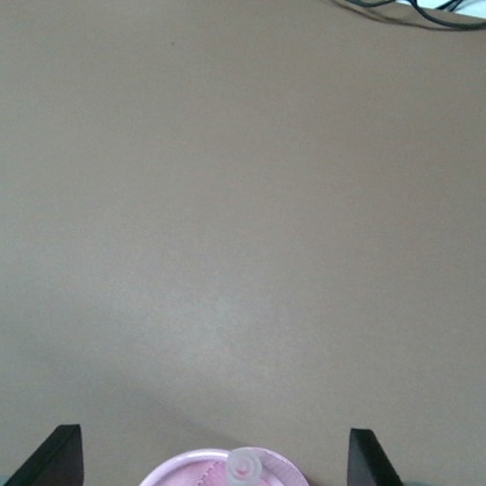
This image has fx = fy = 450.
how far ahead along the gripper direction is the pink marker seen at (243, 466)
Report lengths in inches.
0.7 inches
